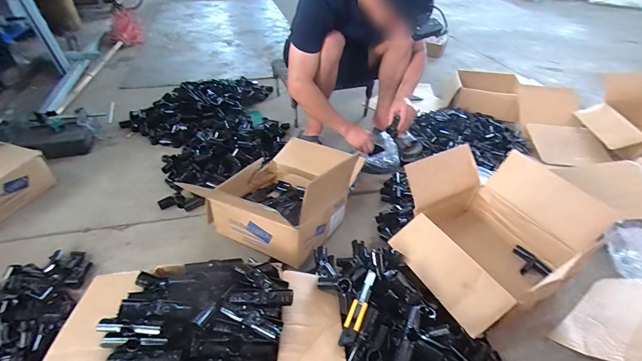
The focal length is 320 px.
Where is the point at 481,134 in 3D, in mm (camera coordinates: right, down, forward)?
(738, -211, 1488)

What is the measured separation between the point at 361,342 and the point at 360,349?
0.015 meters

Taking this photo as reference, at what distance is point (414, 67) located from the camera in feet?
4.428

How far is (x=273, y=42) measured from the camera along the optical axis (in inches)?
103.96

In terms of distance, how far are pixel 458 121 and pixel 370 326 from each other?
1186 mm

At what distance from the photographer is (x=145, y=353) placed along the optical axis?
1.941ft

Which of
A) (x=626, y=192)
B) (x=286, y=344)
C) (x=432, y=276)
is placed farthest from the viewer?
(x=626, y=192)

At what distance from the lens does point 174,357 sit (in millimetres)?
599

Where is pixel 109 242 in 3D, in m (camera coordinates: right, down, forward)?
(-0.645, 0.190, 0.988)

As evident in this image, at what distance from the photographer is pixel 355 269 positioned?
0.807 meters

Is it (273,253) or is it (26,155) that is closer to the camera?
(273,253)

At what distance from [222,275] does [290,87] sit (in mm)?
711

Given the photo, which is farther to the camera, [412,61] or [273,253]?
[412,61]

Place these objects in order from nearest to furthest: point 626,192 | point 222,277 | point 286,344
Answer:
point 286,344, point 222,277, point 626,192

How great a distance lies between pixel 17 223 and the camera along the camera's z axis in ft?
3.402

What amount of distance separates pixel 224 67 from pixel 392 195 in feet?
5.266

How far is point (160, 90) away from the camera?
6.253 feet

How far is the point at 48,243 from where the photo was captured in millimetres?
1044

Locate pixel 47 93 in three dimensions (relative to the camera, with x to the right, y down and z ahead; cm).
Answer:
(-145.4, -46.2, 172.1)

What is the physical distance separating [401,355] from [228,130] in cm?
97.7

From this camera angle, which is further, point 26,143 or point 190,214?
point 26,143

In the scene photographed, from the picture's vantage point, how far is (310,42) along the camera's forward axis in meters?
1.261
